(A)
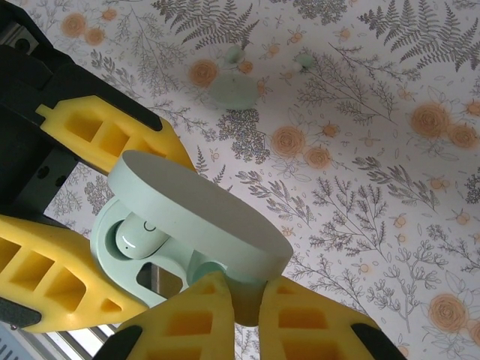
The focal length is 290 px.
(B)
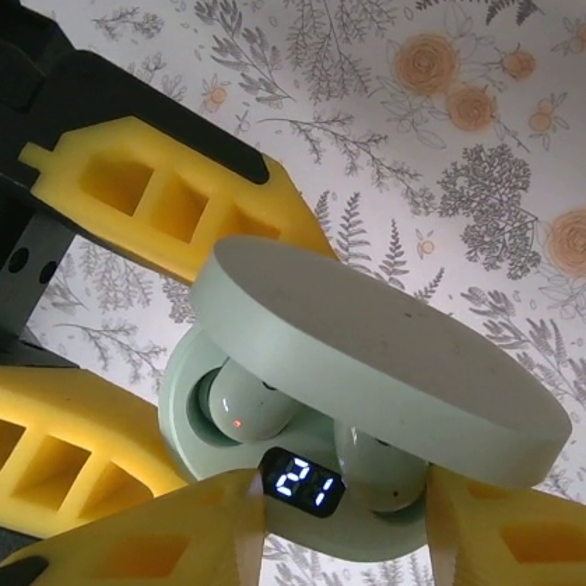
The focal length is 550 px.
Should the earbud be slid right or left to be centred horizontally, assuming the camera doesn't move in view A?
Right.

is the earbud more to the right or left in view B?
Right.

